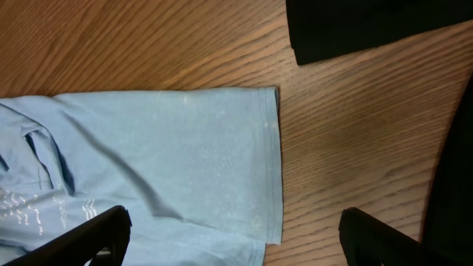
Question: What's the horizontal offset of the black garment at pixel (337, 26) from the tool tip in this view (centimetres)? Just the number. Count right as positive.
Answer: 8.3

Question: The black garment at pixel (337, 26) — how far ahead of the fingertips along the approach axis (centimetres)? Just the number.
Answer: 14.0

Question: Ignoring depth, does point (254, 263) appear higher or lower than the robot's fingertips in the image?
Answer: lower

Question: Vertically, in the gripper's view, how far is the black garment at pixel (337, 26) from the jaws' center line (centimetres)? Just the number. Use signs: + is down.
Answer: -6.8

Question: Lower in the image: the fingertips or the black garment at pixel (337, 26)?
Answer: the fingertips

